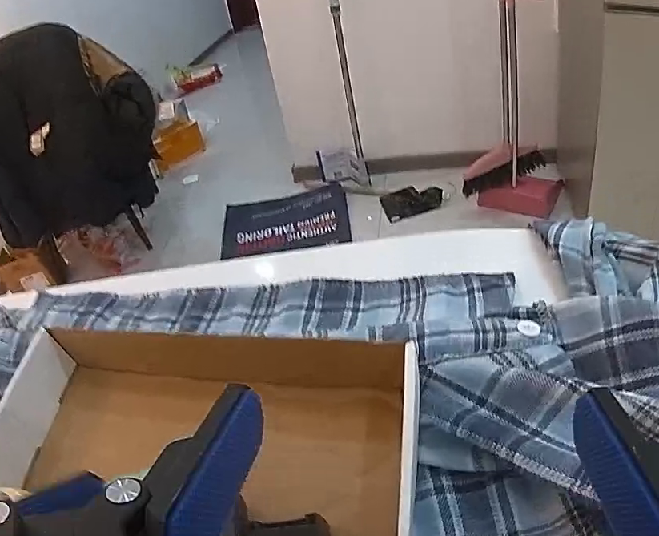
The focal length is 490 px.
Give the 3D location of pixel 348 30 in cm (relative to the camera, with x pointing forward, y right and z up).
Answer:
(142.4, 3.9, 74.6)

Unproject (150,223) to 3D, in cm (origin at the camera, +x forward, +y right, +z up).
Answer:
(188.7, -72.7, 17.2)

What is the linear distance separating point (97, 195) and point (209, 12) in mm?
2972

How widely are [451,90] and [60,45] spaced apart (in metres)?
1.23

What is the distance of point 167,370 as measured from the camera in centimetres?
28.3

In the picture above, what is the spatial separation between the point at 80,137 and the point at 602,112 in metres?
1.39

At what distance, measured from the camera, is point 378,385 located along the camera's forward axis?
0.25 m

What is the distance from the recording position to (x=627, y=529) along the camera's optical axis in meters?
0.07

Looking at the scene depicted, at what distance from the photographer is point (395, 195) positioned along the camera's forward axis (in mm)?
1634

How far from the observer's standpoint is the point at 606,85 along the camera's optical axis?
37.13 inches

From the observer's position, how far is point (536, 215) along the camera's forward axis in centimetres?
142.0

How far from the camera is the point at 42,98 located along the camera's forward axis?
3.916 feet

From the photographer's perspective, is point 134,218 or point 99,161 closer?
point 99,161

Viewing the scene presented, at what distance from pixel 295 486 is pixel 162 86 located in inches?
125.29

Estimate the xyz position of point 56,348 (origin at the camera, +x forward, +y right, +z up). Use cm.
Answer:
(29.3, -18.6, -5.3)

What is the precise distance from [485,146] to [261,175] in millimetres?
890

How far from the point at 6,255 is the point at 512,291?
6.577ft

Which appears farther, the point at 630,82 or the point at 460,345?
the point at 630,82

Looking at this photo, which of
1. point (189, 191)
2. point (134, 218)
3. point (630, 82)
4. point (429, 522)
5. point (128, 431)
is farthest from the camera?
point (189, 191)

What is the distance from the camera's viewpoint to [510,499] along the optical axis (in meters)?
0.19

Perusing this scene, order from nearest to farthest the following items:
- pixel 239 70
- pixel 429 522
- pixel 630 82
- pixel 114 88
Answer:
pixel 429 522 → pixel 630 82 → pixel 114 88 → pixel 239 70

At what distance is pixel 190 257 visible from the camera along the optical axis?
1658 millimetres

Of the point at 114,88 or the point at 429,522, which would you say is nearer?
the point at 429,522
